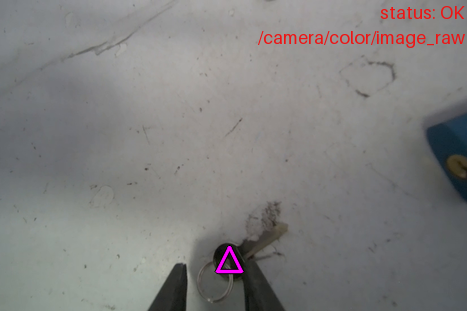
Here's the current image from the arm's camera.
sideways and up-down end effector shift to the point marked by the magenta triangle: Right: 1 centimeter and up: 0 centimeters
